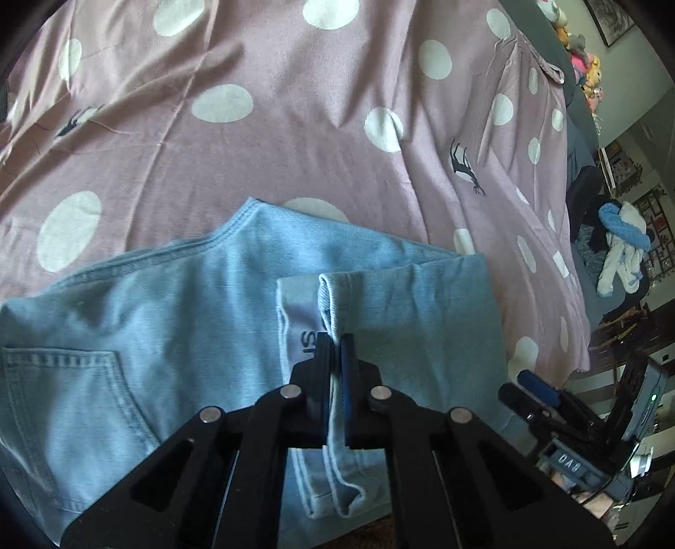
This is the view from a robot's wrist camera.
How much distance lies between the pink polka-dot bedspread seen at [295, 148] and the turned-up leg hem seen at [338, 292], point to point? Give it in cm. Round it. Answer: 16 centimetres.
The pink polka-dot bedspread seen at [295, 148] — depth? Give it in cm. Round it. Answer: 22 centimetres.
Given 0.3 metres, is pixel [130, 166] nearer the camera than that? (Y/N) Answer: Y.
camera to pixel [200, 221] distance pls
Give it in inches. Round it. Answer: 6 inches.
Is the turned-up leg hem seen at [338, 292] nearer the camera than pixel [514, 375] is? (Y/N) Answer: Y.
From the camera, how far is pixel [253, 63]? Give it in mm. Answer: 216 millimetres.
